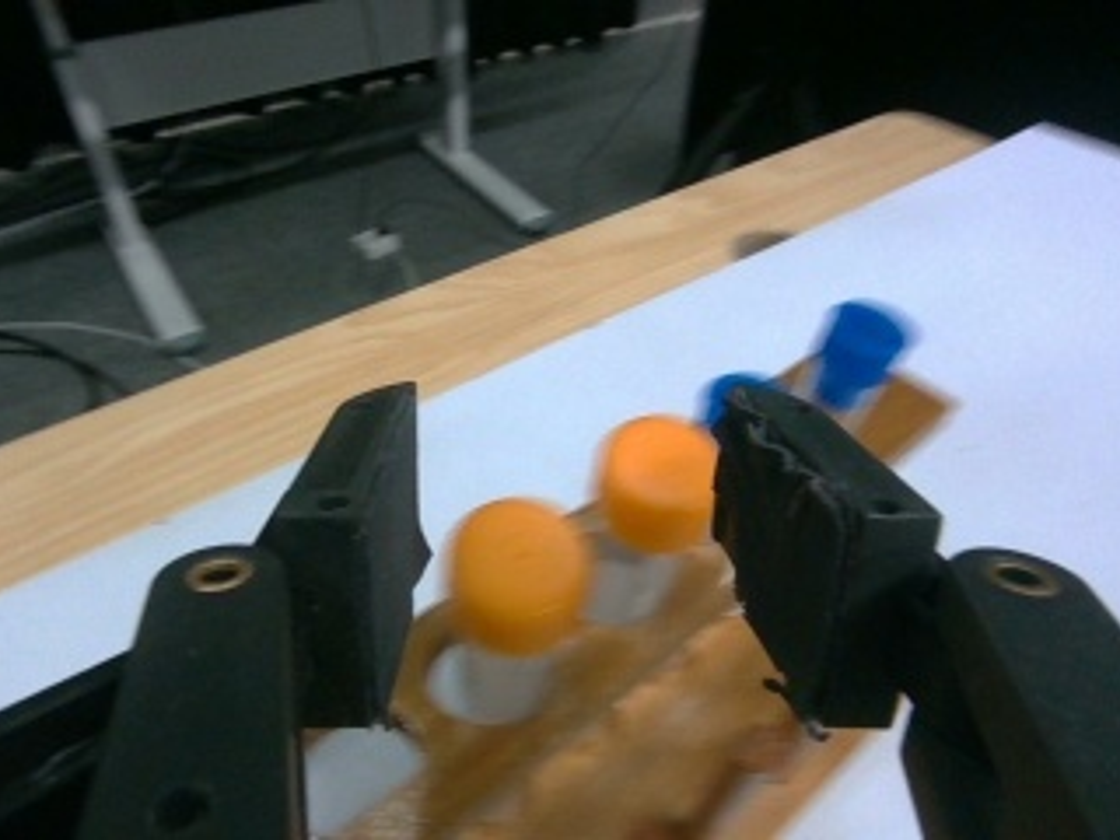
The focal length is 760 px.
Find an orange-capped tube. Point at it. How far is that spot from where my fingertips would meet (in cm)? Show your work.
Where the fingertips would meet: pixel (564, 471), depth: about 11.4 cm
Orange-capped tube: pixel (656, 456), depth: about 12.1 cm
Ahead = object depth - fingertip depth = 12.1 - 11.4 = 0.7 cm
Right of the fingertips: about 1.5 cm
Down from the fingertips: about -0.2 cm
Straight-line distance = sqrt(ahead^2 + right^2 + down^2) = sqrt(0.7^2 + 1.5^2 + (-0.2)^2) = 1.7 cm
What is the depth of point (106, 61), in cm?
133.6
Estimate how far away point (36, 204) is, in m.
1.658
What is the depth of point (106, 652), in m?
0.237
